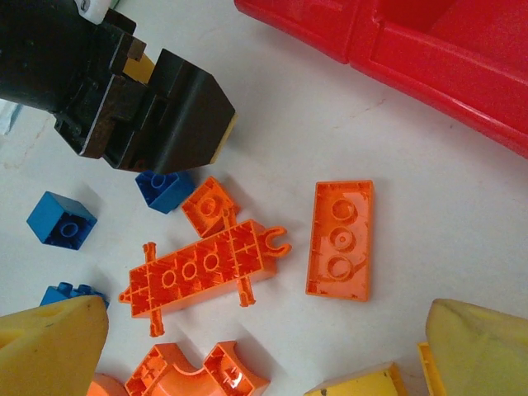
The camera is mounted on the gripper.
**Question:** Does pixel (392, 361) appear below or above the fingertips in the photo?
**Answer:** In the photo, pixel (392, 361) is below the fingertips.

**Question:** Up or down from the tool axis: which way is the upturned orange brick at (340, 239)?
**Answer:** Move down.

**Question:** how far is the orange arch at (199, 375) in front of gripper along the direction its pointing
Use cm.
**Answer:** Approx. 5.0 cm.

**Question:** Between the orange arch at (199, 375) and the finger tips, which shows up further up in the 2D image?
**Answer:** In the 2D image, the finger tips appear further up.

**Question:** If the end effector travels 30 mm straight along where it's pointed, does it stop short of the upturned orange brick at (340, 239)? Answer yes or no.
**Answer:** yes

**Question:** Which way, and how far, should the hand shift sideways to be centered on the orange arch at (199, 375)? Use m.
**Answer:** 0.038 m to the left, approximately.

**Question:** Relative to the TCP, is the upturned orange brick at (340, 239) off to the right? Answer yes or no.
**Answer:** yes

